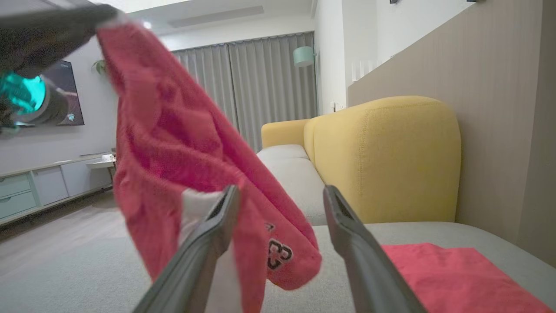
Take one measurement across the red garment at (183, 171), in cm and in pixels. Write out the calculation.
Actual span ≈ 9.1 cm
Opposite edges: (125, 216), (236, 130)
Span in the image = √((236 − 125)² + (216 − 130)²) = 140 px
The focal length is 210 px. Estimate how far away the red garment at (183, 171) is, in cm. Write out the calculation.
Depth = focal length × actual span ÷ span in the image = 210 × 9.1 ÷ 140 = 13.7 cm
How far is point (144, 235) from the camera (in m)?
0.133
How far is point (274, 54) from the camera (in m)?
3.589
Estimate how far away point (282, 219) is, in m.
0.144
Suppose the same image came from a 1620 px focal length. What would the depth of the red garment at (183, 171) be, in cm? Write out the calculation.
Depth = focal length × actual span ÷ span in the image = 1620 × 9.1 ÷ 140 = 105.3 cm
